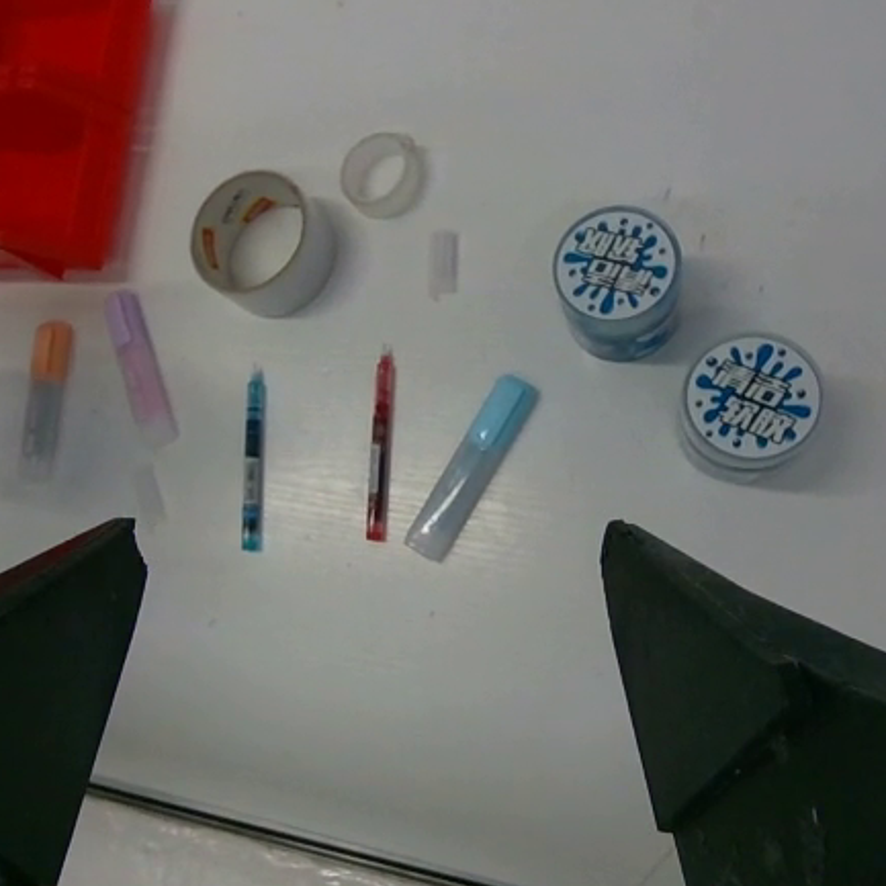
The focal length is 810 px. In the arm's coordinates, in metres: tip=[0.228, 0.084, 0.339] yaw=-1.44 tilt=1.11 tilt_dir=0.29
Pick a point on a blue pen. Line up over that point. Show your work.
Blue pen: pixel (252, 477)
Spot straight below the gripper: (576, 588)
Offset right in the image ~ -0.202 m
Offset up in the image ~ 0.071 m
Image right, in the arm's axes = (cos(yaw), sin(yaw)) = (cos(-1.44), sin(-1.44)) = (0.130, -0.991)
Image up, in the arm's axes = (-sin(yaw), cos(yaw)) = (0.991, 0.130)
Move = offset right * image right + offset up * image up = -0.202 * (0.130, -0.991) + 0.071 * (0.991, 0.130) = (0.044, 0.209) m
Target = tip + move = (0.228, 0.084) + (0.044, 0.209) = (0.272, 0.293) m
Distance to move = sqrt(0.044**2 + 0.209**2) = 0.214 m
Lined up already (within 0.02 m)? 0.214 >= 0.02, so no
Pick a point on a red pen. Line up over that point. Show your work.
Red pen: pixel (385, 381)
Spot straight below the gripper: (576, 588)
Offset right in the image ~ -0.112 m
Offset up in the image ~ 0.128 m
Image right, in the arm's axes = (cos(yaw), sin(yaw)) = (cos(-1.44), sin(-1.44)) = (0.130, -0.991)
Image up, in the arm's axes = (-sin(yaw), cos(yaw)) = (0.991, 0.130)
Move = offset right * image right + offset up * image up = -0.112 * (0.130, -0.991) + 0.128 * (0.991, 0.130) = (0.112, 0.128) m
Target = tip + move = (0.228, 0.084) + (0.112, 0.128) = (0.340, 0.212) m
Distance to move = sqrt(0.112**2 + 0.128**2) = 0.170 m
Lined up already (within 0.02 m)? 0.170 >= 0.02, so no
